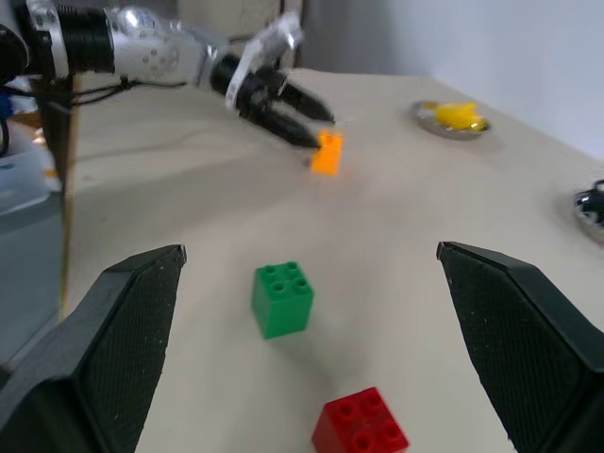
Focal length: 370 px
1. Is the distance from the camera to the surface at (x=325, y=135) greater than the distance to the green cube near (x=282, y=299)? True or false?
true
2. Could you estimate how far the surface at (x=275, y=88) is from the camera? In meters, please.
around 0.412 meters
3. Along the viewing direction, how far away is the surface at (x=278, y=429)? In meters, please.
around 0.201 meters
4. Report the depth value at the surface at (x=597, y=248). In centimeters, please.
around 39.5 centimeters
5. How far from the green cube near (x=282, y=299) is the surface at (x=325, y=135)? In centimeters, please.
around 25.4 centimeters
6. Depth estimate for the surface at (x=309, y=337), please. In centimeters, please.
around 25.4 centimeters
